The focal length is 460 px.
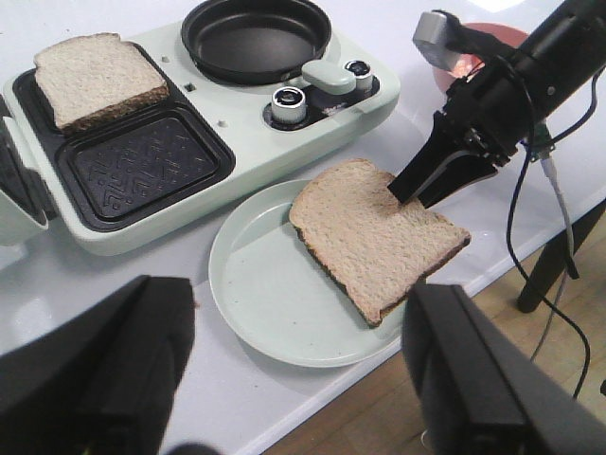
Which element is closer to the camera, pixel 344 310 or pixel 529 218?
pixel 344 310

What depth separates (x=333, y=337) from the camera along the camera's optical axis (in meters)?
0.368

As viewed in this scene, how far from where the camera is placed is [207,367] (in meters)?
0.357

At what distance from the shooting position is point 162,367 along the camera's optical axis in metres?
0.088

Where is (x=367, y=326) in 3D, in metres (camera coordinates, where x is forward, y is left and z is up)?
(0.376, -0.052, -0.097)

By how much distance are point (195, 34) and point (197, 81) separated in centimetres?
7.6

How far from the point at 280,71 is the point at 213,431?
33.0 centimetres

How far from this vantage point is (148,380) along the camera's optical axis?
79 millimetres

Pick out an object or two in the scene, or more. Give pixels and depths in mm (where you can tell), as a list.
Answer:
- pink bowl [498, 35]
- plate [276, 303]: 386 mm

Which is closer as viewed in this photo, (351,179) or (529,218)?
(351,179)

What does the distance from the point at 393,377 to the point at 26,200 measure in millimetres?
963

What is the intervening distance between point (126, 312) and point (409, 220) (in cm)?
32.5

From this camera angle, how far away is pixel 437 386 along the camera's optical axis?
8.7 centimetres

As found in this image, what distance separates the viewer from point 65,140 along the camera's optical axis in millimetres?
428

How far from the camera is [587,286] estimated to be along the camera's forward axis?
4.286ft

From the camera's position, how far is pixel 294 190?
449 mm

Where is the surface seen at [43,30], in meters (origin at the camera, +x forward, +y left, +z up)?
(0.643, 0.358, 0.241)

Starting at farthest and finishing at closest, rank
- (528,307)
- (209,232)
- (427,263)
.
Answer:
1. (528,307)
2. (209,232)
3. (427,263)
